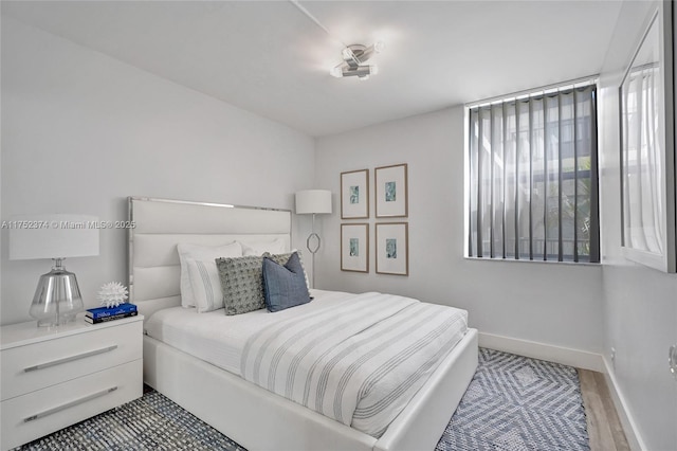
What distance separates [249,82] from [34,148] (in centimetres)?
166

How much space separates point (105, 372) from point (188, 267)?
2.83 feet

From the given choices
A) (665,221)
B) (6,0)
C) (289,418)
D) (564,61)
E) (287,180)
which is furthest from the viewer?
(287,180)

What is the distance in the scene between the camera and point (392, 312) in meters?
2.34

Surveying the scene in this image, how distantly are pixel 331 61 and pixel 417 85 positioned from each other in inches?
35.3

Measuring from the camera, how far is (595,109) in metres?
2.81

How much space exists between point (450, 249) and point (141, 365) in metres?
3.01

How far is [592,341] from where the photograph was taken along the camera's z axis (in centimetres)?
280

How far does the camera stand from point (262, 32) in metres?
2.19

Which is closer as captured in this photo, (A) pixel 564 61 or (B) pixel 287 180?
(A) pixel 564 61

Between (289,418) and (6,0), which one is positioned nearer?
(289,418)

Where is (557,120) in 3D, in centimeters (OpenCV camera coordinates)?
(207, -99, 298)

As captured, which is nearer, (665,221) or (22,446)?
(665,221)

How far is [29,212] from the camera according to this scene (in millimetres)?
2105

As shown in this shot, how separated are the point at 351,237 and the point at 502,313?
1.95m

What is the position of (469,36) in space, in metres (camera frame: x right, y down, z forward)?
(0.92, -1.33, 2.22)

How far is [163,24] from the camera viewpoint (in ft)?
6.93

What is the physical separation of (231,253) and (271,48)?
5.72 feet

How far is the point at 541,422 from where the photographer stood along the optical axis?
2.01 meters

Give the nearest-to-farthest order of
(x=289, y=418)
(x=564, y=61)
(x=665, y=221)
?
(x=665, y=221)
(x=289, y=418)
(x=564, y=61)

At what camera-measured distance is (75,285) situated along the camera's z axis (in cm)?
209

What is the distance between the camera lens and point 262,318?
223 centimetres

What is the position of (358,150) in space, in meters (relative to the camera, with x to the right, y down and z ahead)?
(0.26, -0.99, 4.20)
